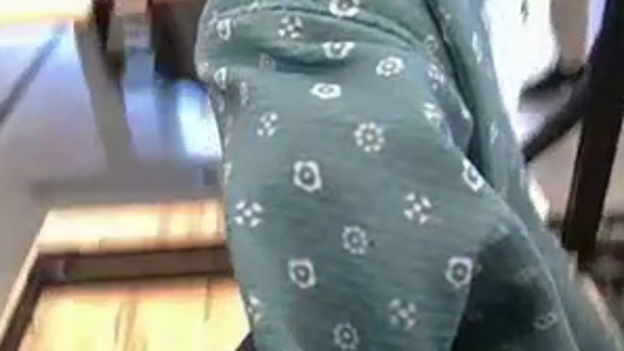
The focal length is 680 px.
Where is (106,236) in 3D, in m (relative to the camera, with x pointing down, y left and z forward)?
(0.087, 0.295, 0.957)

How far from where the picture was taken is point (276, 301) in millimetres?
71

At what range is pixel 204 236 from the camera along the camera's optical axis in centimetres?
94.5

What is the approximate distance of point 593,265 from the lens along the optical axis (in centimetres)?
90.8

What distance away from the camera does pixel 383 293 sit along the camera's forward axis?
71 mm

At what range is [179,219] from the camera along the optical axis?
3.238ft

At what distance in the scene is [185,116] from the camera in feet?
10.039

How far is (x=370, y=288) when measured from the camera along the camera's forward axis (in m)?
0.071

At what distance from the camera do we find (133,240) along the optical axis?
94.3 cm

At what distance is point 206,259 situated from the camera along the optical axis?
91.0 centimetres

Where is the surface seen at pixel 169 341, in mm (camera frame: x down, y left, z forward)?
(202, 174, 808)

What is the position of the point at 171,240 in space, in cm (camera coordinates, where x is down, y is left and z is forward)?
(9.1, 19.7, 93.8)
